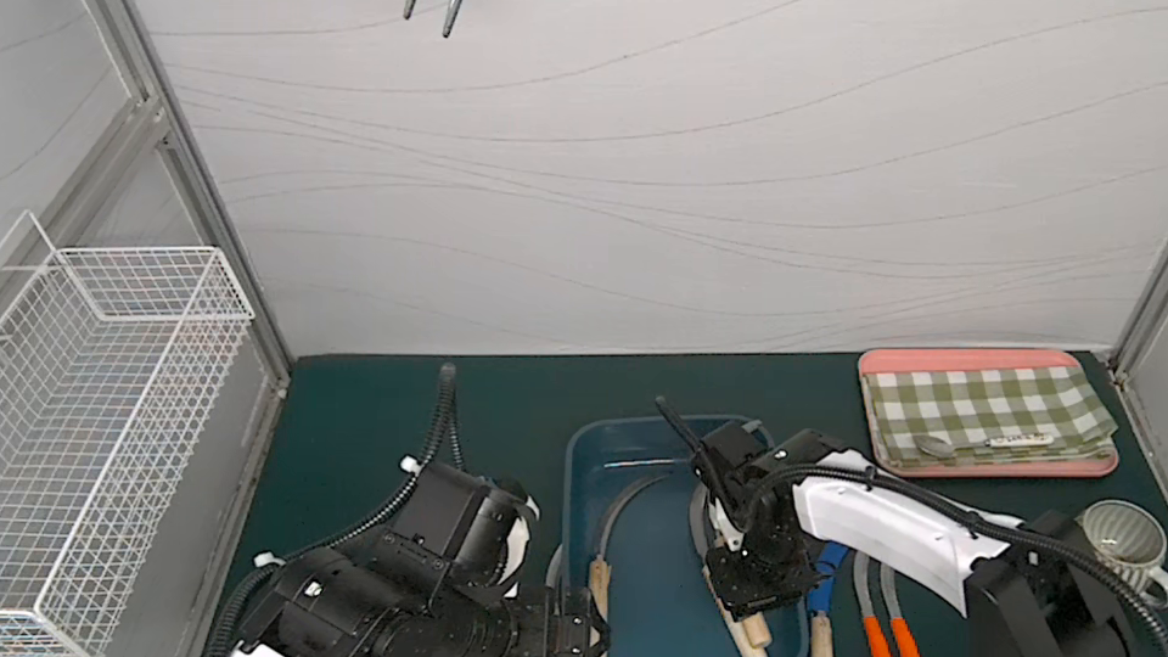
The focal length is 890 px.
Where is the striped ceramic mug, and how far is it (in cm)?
(1129, 538), 102.5 cm
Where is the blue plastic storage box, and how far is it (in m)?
(633, 507), 1.079 m
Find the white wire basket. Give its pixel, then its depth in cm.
(7, 494), 69.7 cm
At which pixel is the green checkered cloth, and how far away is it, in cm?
(952, 417), 116.8 cm
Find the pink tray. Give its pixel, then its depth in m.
(874, 361), 1.215 m
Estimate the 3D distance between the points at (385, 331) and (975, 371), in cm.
81.0
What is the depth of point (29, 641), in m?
0.564
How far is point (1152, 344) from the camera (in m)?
1.222
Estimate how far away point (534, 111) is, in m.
0.981
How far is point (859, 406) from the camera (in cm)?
118.5
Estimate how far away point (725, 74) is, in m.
0.941
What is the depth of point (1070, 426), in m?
1.157
